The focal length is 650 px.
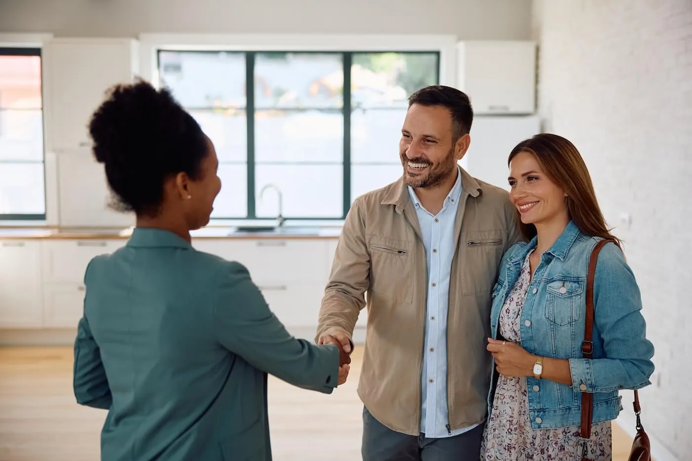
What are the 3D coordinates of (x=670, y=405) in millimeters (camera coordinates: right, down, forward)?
(1528, 827, 3064)

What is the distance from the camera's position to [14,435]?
3533 mm

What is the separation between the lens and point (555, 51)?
480 centimetres

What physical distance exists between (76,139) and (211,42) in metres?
1.36

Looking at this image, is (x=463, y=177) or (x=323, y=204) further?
(x=323, y=204)

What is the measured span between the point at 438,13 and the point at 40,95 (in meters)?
3.51

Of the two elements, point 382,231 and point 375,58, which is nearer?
point 382,231

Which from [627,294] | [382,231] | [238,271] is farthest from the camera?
[382,231]

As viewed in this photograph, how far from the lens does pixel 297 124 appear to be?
578 centimetres

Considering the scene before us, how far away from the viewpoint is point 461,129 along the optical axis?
6.59 feet

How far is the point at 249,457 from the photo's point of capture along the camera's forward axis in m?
1.24

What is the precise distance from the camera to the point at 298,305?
17.1 feet

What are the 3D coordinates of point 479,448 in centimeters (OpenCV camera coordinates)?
(39, 63, 189)

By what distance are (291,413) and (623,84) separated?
8.71ft

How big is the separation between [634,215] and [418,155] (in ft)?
6.55

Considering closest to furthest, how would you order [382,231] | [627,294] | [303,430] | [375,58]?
[627,294] → [382,231] → [303,430] → [375,58]

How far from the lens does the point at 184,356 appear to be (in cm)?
115

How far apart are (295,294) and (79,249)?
1.74 m

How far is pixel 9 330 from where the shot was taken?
534 cm

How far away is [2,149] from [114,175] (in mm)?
5305

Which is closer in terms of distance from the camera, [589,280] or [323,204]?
[589,280]

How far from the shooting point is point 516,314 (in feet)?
5.66

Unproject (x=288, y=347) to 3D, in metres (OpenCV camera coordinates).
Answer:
(-0.11, 0.22, 1.23)
